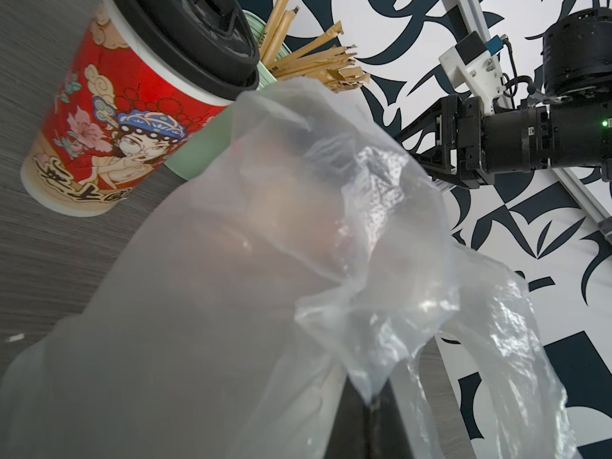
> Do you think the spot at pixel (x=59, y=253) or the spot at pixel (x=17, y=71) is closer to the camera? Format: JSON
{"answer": "spot at pixel (x=59, y=253)"}
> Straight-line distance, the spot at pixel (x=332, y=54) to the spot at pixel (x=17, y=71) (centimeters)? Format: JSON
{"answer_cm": 26.5}
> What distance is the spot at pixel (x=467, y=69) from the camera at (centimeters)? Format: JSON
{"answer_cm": 28.1}
